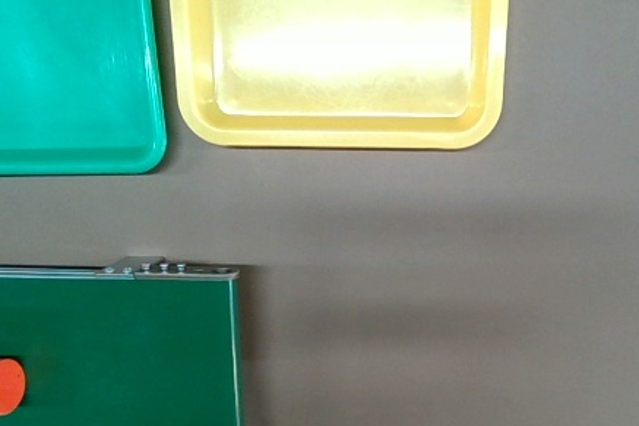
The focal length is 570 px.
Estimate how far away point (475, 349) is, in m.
0.54
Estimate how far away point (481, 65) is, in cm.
46.4
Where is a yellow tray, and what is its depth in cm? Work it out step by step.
Position in the image: (319, 35)
Opposite edges: (174, 37), (505, 37)
Size in the image = 505 - 174 = 331 px
True size ≈ 26.3 cm
Depth = focal length × true size / size in the image = 570 × 26.3 / 331 = 45.3 cm
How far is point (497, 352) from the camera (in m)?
0.54
